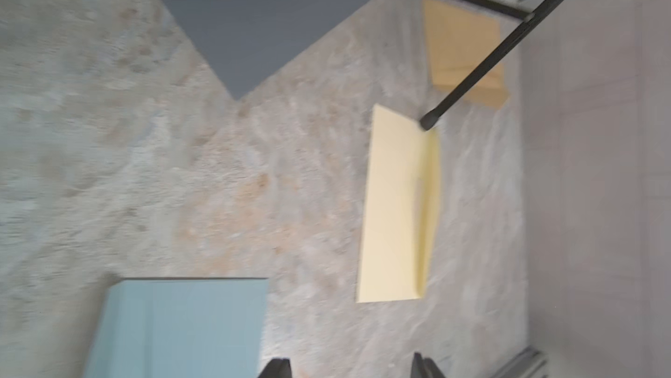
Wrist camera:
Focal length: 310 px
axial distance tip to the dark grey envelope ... 10.1 inches
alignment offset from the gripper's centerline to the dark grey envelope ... left by 3.4 inches, up by 3.9 inches
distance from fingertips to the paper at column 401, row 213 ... 12.2 inches
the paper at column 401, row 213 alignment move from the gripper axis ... right by 2.4 inches, down by 4.5 inches
